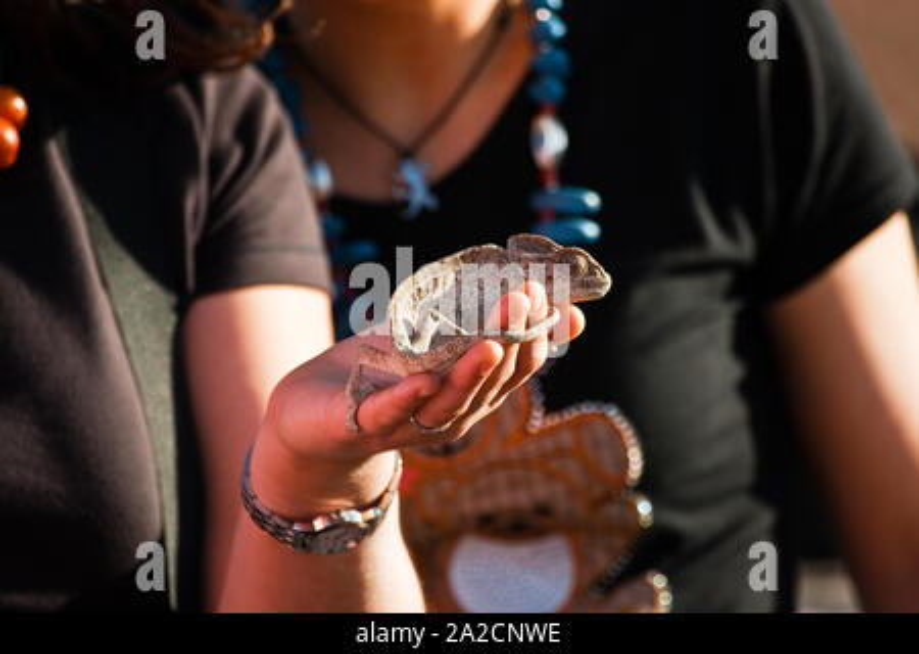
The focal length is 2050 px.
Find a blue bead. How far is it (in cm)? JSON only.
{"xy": [566, 201], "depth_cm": 104.5}
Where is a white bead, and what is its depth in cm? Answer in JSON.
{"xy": [548, 142], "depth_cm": 105.5}
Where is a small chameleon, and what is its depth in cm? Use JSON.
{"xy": [466, 303], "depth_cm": 74.0}
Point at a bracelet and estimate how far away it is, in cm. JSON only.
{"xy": [321, 524], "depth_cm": 84.6}
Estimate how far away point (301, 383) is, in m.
0.799
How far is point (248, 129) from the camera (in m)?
0.980
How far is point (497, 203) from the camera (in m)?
1.060
